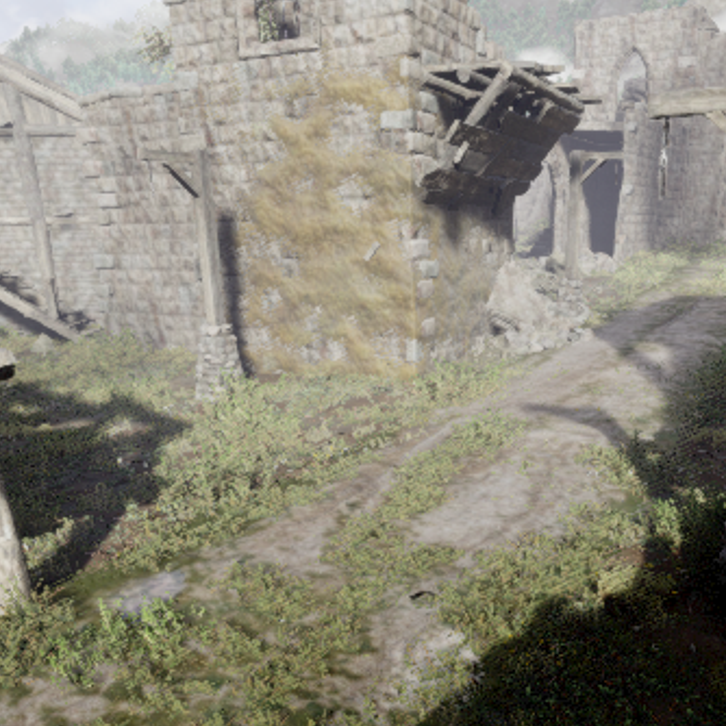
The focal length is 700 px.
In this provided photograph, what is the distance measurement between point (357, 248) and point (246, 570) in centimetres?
948

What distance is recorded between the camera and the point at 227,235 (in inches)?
696

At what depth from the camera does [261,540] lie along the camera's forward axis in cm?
833

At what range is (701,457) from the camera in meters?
10.0

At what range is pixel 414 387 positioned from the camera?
1434 cm

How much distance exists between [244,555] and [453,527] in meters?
2.44

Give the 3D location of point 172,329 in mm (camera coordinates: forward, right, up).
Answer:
(21145, -5222, 818)

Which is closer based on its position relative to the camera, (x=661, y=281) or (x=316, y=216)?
(x=316, y=216)

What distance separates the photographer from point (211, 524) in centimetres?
903

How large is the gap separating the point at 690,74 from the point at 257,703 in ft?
116

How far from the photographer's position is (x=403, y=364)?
616 inches

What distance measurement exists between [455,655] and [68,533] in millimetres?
6129

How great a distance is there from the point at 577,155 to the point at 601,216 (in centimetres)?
1757

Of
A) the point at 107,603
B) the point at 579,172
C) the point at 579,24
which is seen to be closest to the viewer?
the point at 107,603

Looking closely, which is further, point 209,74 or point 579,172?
point 579,172

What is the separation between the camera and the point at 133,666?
241 inches

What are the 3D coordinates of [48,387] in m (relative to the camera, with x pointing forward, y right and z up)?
(19.79, -8.04, -0.81)

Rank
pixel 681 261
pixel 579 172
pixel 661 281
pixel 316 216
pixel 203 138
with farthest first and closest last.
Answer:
pixel 681 261, pixel 661 281, pixel 579 172, pixel 203 138, pixel 316 216

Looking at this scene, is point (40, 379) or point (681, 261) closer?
point (40, 379)

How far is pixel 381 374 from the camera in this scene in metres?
15.8

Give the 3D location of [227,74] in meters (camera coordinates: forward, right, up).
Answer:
(16.86, -2.80, 6.21)

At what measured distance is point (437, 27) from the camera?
1546 centimetres

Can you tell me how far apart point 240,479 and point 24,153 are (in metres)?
20.3
